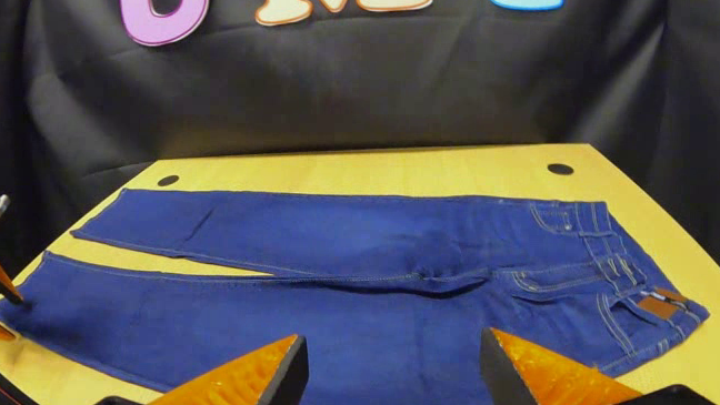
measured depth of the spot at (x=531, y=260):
15.5 inches
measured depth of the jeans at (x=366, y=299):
14.3 inches
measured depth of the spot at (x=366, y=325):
13.0 inches
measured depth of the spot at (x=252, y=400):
3.8 inches
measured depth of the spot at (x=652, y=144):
29.5 inches
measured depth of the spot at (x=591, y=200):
20.7 inches
